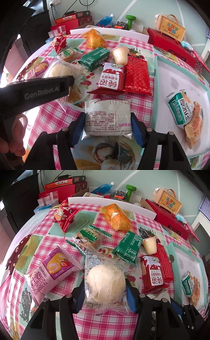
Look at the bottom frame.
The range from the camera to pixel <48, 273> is 9.6 centimetres.
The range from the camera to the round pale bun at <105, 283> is 9.0 centimetres.
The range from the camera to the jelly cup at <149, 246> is 16.6 centimetres.
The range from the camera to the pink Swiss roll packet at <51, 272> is 9.8 centimetres.
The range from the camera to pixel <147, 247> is 16.9 centimetres.
